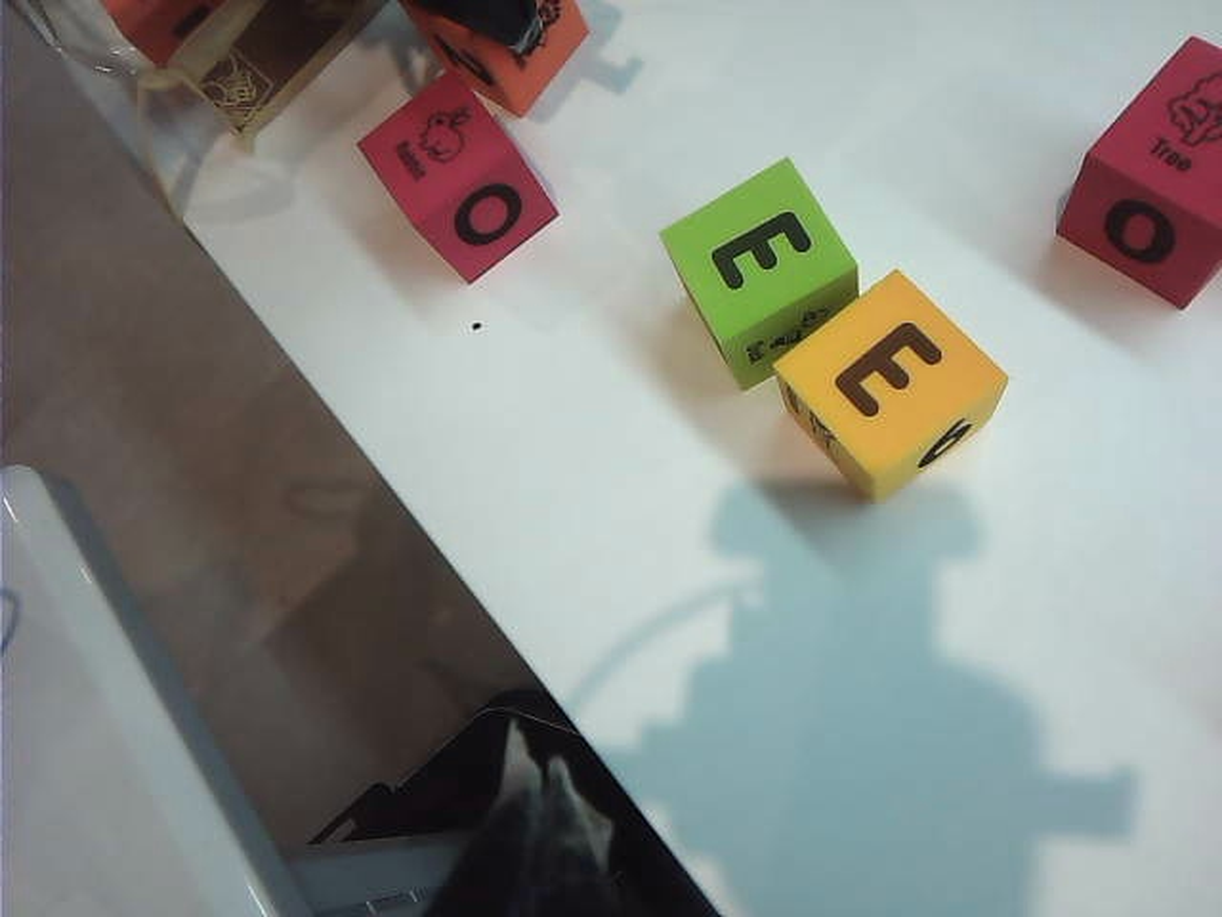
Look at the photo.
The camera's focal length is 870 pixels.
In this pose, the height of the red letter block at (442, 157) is 2.0 inches.
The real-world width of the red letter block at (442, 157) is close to 1.9 inches.
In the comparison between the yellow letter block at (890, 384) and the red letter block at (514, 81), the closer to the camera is the yellow letter block.
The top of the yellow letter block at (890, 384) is 2.0 inches above the table.
